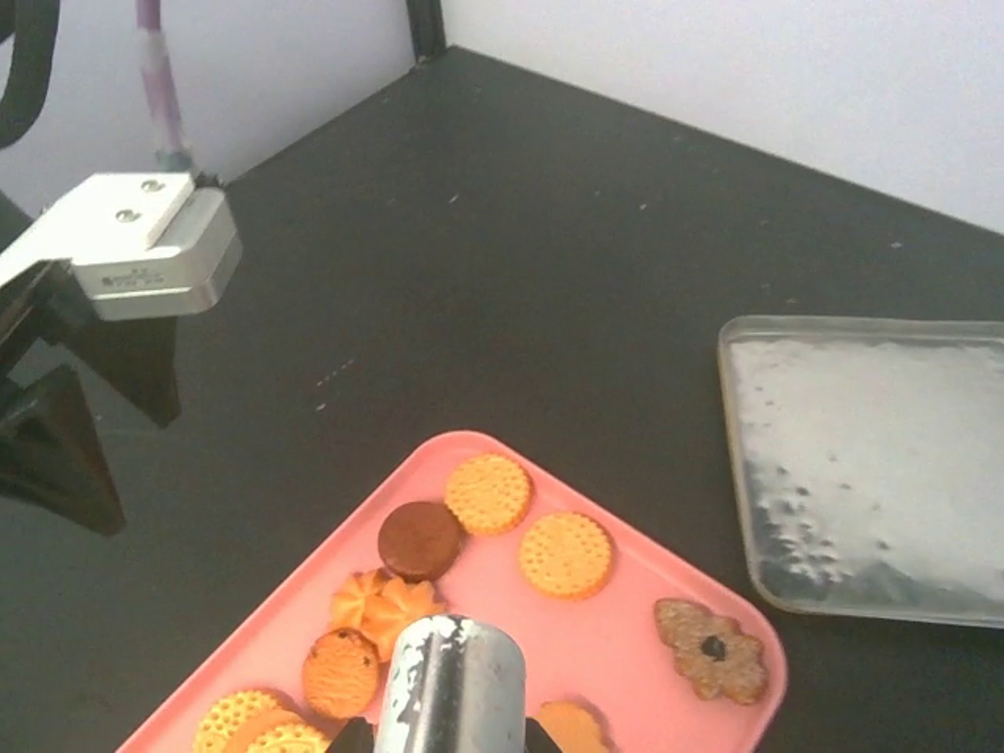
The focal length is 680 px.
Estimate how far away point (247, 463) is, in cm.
43.3
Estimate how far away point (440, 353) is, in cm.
46.7
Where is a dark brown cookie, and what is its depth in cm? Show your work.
Pixel: (422, 529)
Endpoints: (390, 570), (450, 510)
Apparent size = √((450 − 390)² + (570 − 510)²) = 85 px
Physical size ≈ 4.5 cm
Distance from the camera = focal length × physical size ÷ apparent size = 680 × 4.5 ÷ 85 = 36.0 cm
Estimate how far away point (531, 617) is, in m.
0.343
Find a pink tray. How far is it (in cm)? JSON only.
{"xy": [598, 658], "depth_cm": 32.6}
